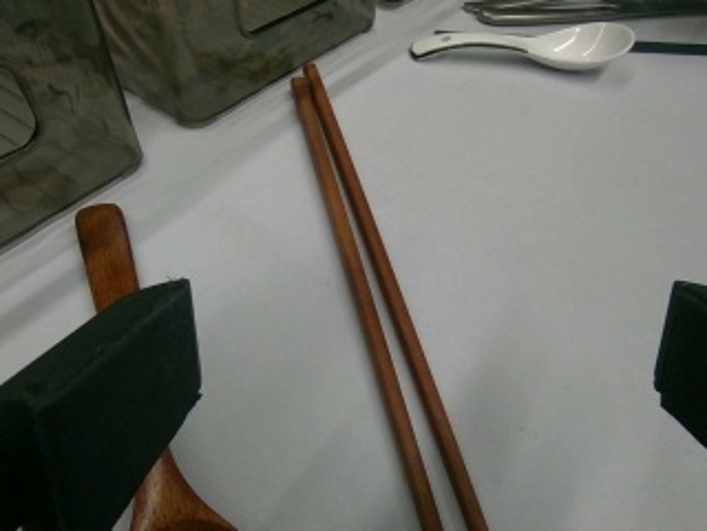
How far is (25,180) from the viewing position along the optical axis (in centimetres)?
16.9

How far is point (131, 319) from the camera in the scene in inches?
2.77

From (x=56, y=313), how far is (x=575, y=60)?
290 mm

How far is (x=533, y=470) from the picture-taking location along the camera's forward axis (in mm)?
139

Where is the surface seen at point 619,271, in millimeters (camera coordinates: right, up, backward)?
(110, -2, -191)

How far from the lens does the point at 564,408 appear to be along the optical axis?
15.2 cm

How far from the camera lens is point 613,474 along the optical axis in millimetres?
140

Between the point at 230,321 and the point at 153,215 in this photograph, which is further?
the point at 153,215

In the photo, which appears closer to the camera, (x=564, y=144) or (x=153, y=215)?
(x=153, y=215)

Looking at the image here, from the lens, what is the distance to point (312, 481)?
0.135 m

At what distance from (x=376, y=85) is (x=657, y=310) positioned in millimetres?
177

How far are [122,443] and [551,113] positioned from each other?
10.28 inches

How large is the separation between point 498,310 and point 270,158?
11.9cm

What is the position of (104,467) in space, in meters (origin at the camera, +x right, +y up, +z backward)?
(-0.032, -0.026, -0.063)

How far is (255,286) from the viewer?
0.572ft

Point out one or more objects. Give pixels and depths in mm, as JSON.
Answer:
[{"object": "brown chopsticks", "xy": [392, 299], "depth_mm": 171}]

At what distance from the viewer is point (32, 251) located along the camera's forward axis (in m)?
0.177

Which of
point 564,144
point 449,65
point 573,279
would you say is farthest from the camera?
point 449,65
